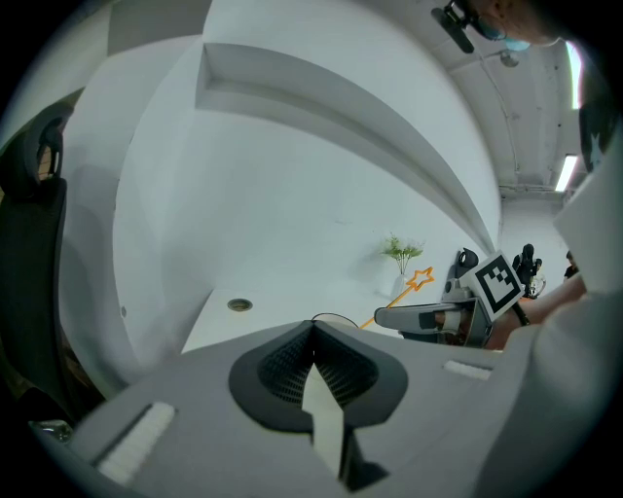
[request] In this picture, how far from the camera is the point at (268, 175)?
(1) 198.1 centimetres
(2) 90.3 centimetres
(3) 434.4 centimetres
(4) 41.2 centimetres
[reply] 4
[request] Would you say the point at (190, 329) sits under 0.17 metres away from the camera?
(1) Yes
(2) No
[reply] 2
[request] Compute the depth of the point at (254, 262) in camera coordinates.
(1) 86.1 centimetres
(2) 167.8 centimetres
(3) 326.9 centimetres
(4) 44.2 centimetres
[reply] 4
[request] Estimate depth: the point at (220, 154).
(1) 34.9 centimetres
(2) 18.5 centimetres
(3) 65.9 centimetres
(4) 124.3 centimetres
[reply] 1
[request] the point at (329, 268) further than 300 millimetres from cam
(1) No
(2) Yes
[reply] 2
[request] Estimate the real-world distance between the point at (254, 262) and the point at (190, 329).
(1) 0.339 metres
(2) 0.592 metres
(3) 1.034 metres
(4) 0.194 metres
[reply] 1
